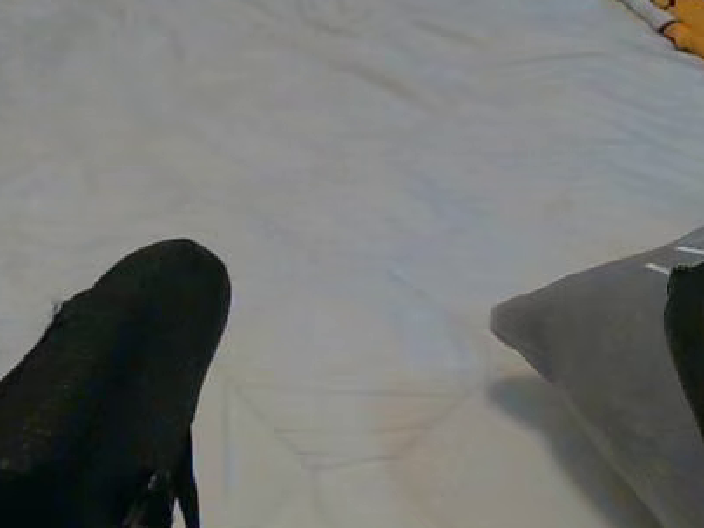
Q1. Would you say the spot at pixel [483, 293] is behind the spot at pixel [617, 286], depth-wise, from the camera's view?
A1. yes

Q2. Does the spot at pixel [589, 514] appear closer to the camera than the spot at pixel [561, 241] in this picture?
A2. yes

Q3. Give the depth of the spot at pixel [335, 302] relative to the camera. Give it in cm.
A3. Along the camera's viewing axis, the spot at pixel [335, 302] is 37.3 centimeters out.

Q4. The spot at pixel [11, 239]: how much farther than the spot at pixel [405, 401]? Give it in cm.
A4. The depth offset of the spot at pixel [11, 239] relative to the spot at pixel [405, 401] is 11.3 centimeters.

